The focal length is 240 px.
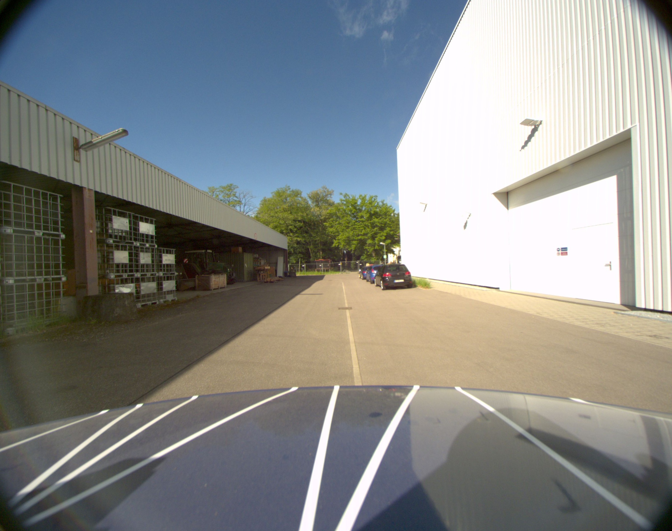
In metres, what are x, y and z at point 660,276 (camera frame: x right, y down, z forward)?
(6.98, 0.19, 5.09)

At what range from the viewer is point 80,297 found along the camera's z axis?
22.3 feet

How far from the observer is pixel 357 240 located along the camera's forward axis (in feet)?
157

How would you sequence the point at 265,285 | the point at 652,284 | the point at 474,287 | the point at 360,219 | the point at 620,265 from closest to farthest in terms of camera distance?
the point at 652,284, the point at 620,265, the point at 474,287, the point at 265,285, the point at 360,219

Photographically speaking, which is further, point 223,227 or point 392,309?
point 223,227

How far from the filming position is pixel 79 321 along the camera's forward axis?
21.1ft

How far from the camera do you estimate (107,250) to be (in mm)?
8462

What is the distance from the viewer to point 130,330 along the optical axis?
20.8 ft

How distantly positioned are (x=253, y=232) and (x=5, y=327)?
14569mm

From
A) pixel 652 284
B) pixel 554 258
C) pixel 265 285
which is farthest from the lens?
pixel 265 285

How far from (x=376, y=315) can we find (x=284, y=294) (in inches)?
280

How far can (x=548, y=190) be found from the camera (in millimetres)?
8492

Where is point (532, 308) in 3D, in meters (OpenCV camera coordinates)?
(6.04, 1.24, 7.30)

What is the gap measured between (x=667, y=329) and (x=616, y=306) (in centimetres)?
225

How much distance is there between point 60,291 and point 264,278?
1778 cm

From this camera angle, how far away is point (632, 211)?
5.74m

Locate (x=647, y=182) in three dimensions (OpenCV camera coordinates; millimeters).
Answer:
(6925, -1902, 5267)

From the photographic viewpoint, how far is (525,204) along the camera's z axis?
955 centimetres

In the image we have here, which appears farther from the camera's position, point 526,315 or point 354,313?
point 354,313

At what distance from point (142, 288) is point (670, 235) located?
1481cm

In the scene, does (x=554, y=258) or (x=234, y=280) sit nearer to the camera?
(x=554, y=258)

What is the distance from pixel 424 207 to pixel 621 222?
43.4 feet

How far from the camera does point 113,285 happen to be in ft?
27.9
